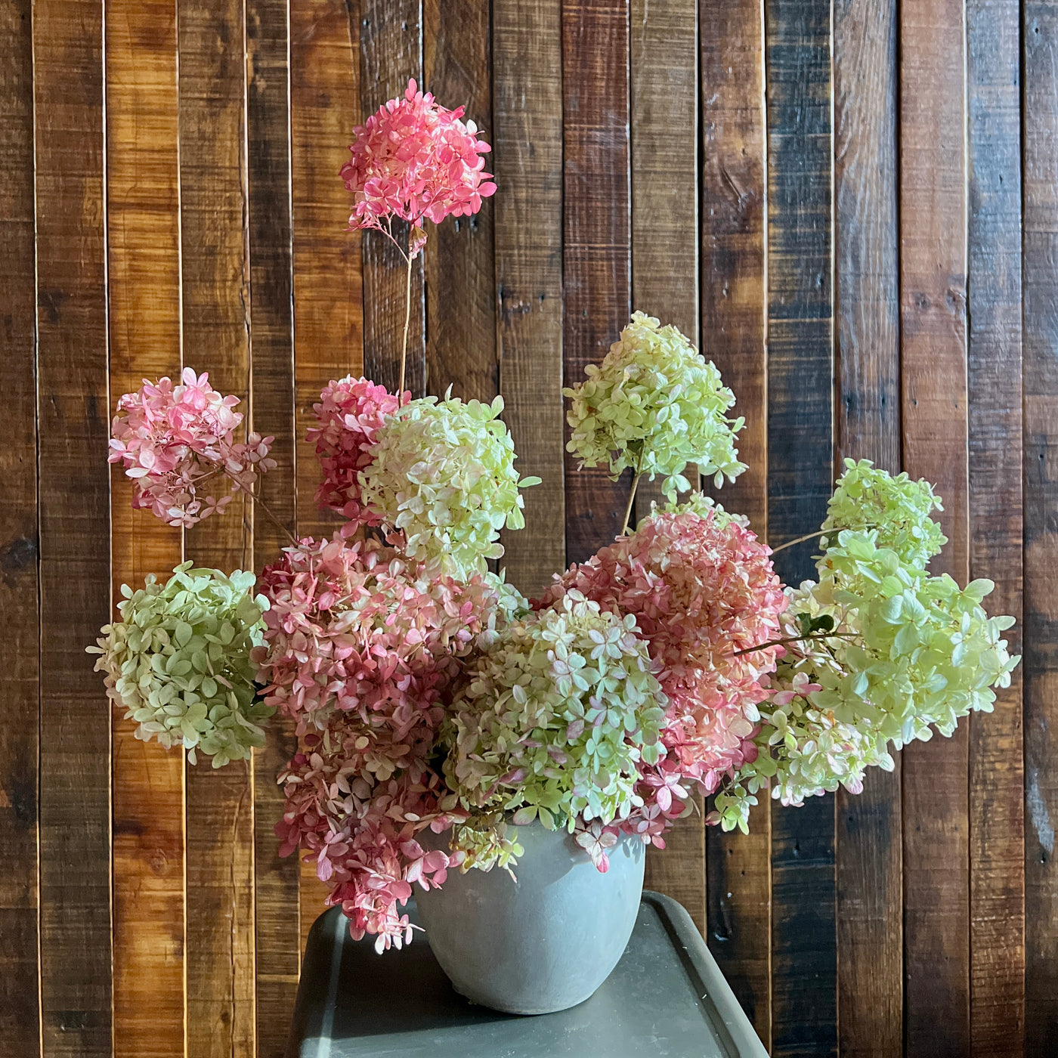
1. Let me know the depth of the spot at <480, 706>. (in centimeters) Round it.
about 111 cm
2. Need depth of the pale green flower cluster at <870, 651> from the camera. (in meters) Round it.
about 1.03 m
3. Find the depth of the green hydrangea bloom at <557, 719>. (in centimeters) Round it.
about 107 cm
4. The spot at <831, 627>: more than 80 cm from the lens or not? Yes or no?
yes
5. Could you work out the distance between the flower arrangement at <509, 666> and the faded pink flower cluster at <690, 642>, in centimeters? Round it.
about 14 cm
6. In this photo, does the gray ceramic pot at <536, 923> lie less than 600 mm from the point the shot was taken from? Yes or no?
no
